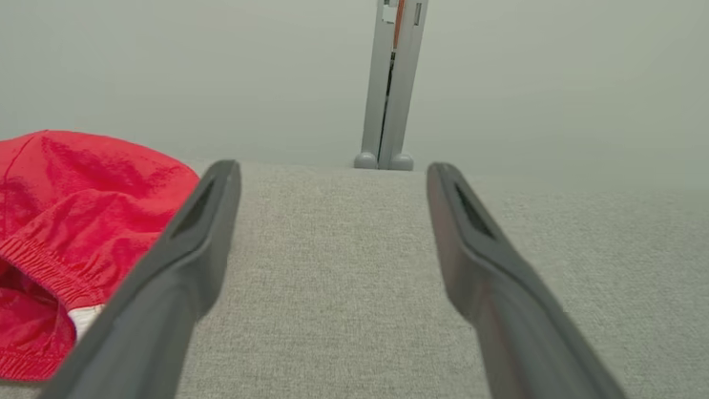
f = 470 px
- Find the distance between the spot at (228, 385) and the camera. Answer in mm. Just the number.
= 251
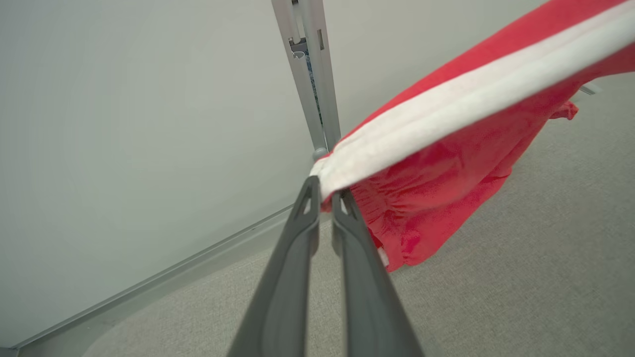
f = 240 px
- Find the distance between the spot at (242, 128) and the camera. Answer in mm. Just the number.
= 437
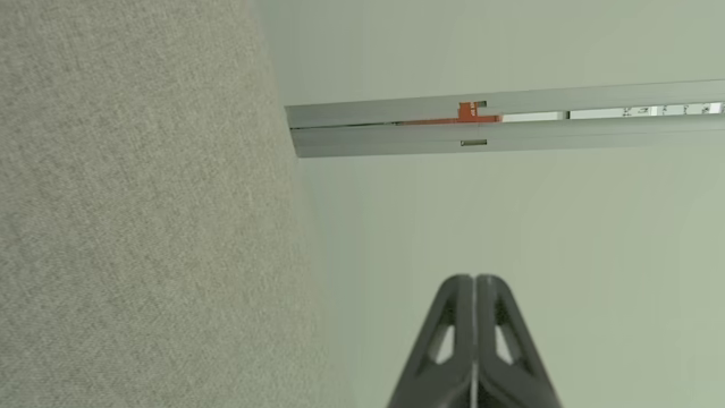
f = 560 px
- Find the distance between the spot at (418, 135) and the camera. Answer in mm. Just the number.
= 752
